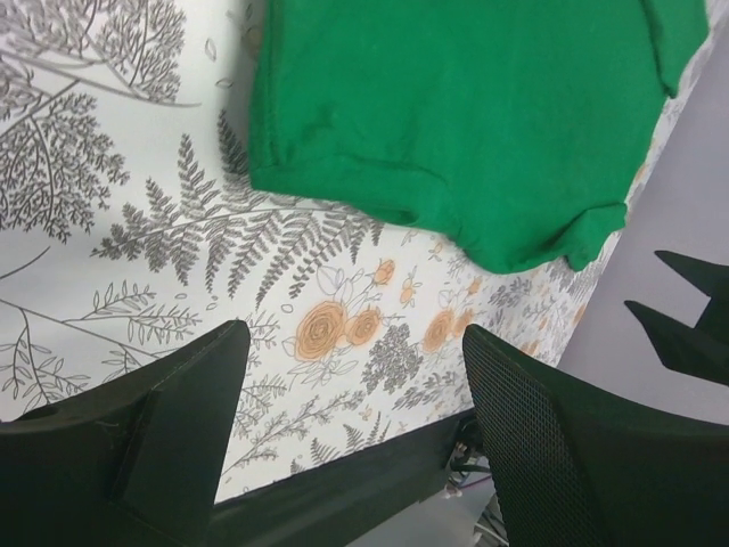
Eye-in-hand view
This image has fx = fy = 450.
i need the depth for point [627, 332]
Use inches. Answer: approx. 29.3in
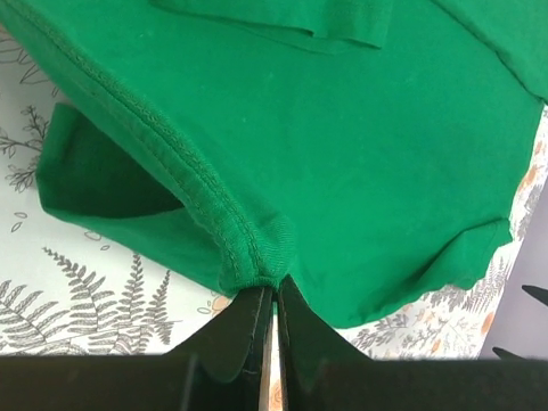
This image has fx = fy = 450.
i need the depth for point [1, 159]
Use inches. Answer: approx. 7.0in
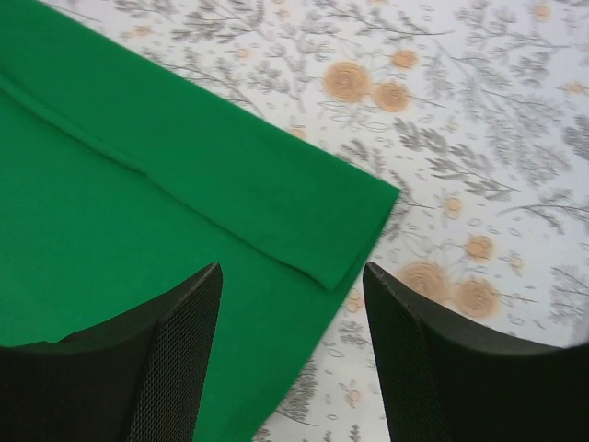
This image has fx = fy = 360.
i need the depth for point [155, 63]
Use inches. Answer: approx. 12.6in
